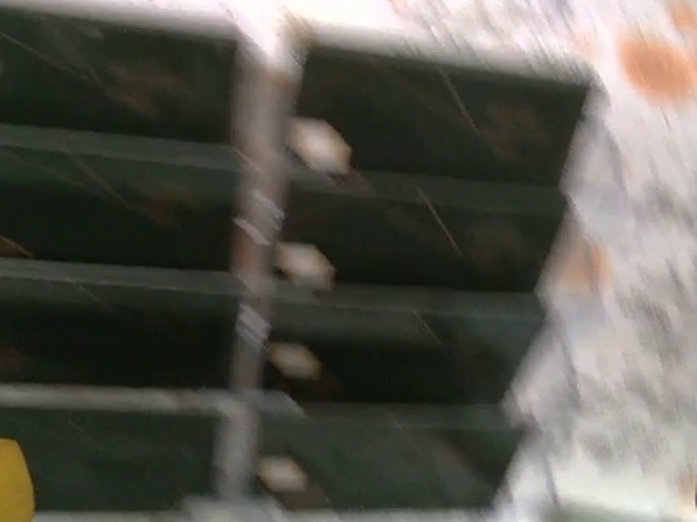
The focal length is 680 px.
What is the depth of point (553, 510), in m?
0.242
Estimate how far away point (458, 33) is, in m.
0.350
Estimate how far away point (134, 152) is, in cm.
16.9
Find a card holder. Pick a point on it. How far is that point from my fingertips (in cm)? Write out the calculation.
Where the fingertips would meet: at (363, 466), depth ≈ 9.4 cm
Card holder: at (9, 61), depth ≈ 16.0 cm
Ahead = object depth − fingertip depth = 16.0 − 9.4 = 6.6 cm
Right of the fingertips ≈ -8.3 cm
Down from the fingertips ≈ -7.2 cm
Distance = √(ahead² + right² + down²) = √(6.6² + (-8.3)² + (-7.2)²) = 12.8 cm
